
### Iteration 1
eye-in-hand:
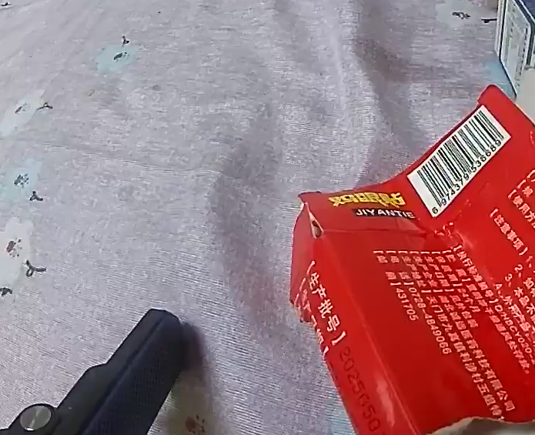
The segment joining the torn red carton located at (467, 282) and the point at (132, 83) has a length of 0.15 m.

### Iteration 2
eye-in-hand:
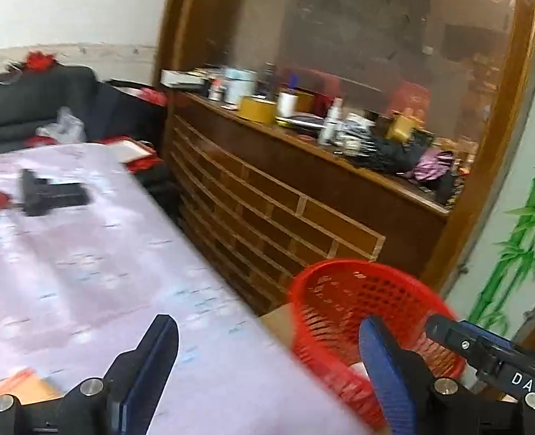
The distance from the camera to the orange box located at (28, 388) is 0.17 m.

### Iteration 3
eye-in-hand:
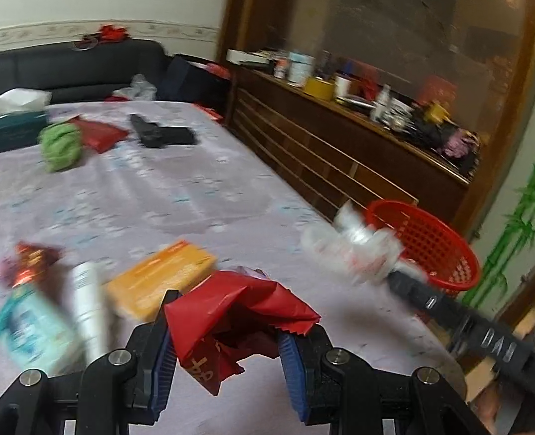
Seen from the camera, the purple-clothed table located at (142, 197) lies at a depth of 0.39 m.

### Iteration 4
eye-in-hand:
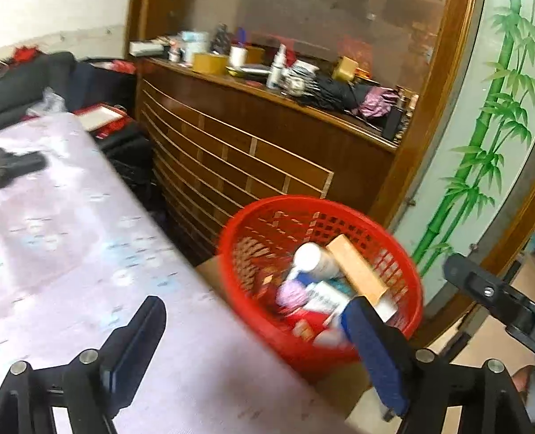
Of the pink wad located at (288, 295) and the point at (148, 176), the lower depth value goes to the pink wad located at (288, 295).
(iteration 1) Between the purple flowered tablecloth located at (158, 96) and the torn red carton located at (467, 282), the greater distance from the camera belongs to the purple flowered tablecloth.

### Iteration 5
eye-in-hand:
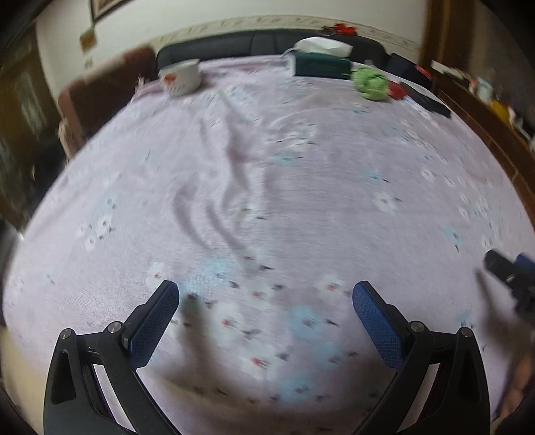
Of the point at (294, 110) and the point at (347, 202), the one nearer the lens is the point at (347, 202).
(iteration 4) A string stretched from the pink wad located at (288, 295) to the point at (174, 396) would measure 0.15 m.
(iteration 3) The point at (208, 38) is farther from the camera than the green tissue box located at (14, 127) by 1.27 m.
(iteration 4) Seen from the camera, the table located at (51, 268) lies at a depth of 0.21 m.
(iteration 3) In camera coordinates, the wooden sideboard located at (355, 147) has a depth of 0.81 m.
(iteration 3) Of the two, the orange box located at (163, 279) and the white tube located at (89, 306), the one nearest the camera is the white tube.
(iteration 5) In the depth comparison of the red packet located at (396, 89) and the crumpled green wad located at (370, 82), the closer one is the crumpled green wad.
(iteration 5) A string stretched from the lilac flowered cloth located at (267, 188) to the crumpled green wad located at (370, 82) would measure 0.33 m.
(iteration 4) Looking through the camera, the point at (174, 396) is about 0.16 m away.
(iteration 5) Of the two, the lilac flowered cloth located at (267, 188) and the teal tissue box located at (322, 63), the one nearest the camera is the lilac flowered cloth.
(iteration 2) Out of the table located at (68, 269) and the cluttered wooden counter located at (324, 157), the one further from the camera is the cluttered wooden counter.
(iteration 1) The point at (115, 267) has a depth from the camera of 0.14 m.
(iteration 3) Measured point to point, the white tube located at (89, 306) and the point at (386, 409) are 0.22 m apart.
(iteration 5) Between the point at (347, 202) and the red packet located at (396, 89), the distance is 0.41 m.
